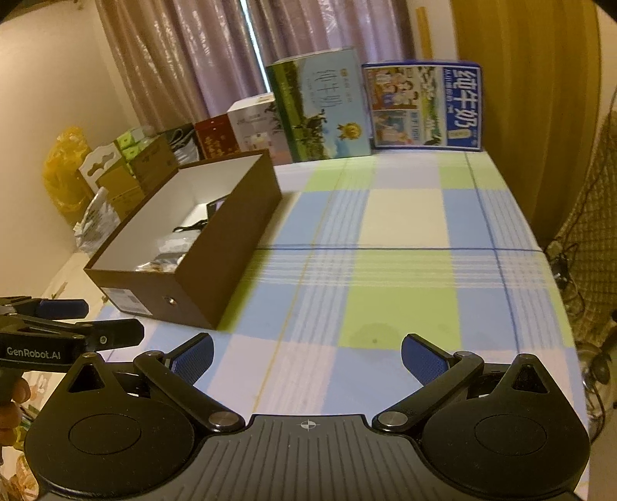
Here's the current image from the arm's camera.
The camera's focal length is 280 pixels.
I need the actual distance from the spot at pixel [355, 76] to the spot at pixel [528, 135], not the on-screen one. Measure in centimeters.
approximately 52.8 cm

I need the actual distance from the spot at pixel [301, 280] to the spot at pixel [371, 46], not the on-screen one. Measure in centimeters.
approximately 139.6 cm

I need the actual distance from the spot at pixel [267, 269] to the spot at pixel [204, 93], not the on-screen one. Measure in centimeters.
approximately 151.5 cm

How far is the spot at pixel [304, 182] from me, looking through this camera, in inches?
approximately 24.7 in

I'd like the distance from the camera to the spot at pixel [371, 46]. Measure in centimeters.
approximately 114.2 cm

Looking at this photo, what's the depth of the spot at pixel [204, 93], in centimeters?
approximately 141.9 cm

